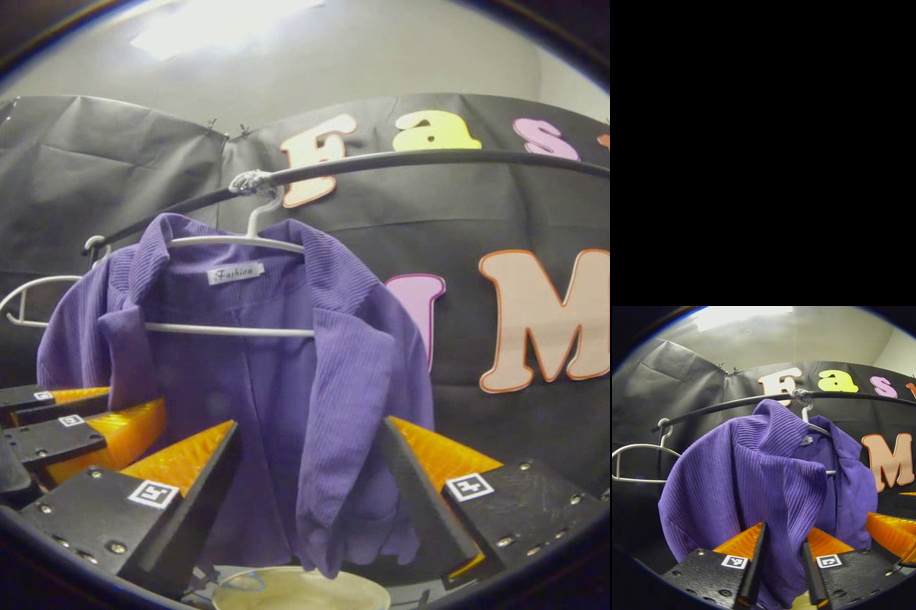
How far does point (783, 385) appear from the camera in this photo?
2.025ft

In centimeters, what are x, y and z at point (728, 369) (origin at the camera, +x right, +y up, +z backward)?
(-32.4, 82.4, -86.0)

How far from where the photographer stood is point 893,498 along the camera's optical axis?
354 mm

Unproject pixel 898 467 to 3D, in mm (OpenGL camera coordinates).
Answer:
(567, -42, -356)

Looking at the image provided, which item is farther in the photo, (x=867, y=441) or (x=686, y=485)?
(x=867, y=441)

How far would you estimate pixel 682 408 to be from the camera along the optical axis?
46.4 cm

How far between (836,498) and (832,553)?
0.590 ft

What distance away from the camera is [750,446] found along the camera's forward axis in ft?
0.42

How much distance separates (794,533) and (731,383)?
0.98 meters

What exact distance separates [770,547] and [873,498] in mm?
180

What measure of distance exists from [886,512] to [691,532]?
672mm

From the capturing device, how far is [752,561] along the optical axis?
0.06m

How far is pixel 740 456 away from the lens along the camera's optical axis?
12.2 centimetres

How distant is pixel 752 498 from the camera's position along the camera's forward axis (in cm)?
11.8

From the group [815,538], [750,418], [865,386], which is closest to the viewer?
[815,538]

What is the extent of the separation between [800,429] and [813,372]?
2.468 feet

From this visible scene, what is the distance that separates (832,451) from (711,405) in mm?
635

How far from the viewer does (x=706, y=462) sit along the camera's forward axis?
11.9cm

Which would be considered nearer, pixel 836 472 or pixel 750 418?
pixel 750 418

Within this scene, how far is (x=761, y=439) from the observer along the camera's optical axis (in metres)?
0.13

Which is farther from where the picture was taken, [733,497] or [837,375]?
[837,375]

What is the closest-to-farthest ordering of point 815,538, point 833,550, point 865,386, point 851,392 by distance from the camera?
1. point 833,550
2. point 815,538
3. point 851,392
4. point 865,386

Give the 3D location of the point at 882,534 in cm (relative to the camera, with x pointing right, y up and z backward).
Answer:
(9.5, -7.4, -6.1)
